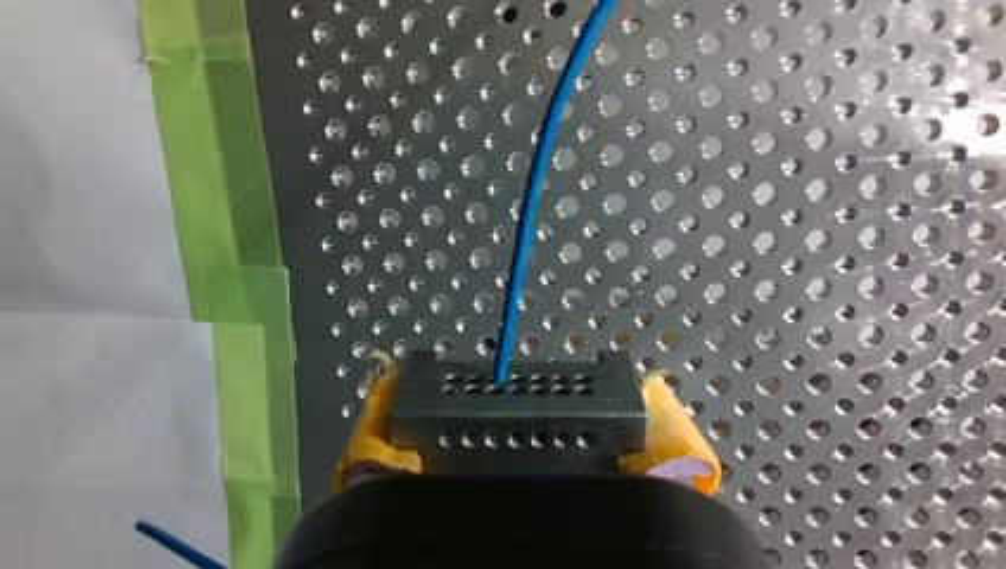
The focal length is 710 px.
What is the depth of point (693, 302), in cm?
30.3
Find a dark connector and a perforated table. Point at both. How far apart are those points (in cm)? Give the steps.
Dark connector: at (520, 408), depth: about 12.2 cm
Perforated table: at (772, 238), depth: about 29.5 cm
Offset in the image plane: about 11.6 cm
Depth offset = 29.5 - 12.2 = 17.3 cm
Straight-line distance = sqrt(offset in the image plane^2 + depth offset^2) = sqrt(11.6^2 + 17.3^2) = 20.8 cm
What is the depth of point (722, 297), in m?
0.30
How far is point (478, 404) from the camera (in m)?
0.12
